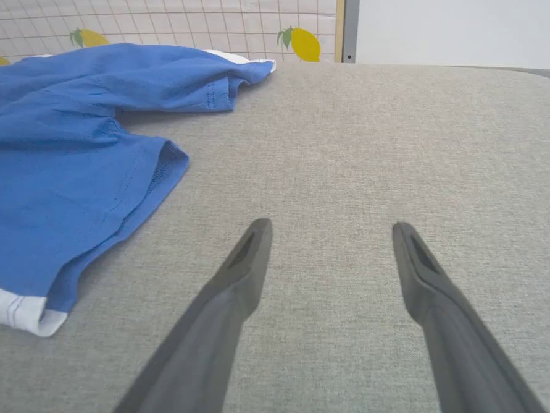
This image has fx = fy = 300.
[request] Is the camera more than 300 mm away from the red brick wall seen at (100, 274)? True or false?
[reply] Not in frame.
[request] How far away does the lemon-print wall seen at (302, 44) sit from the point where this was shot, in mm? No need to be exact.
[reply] 836 mm.
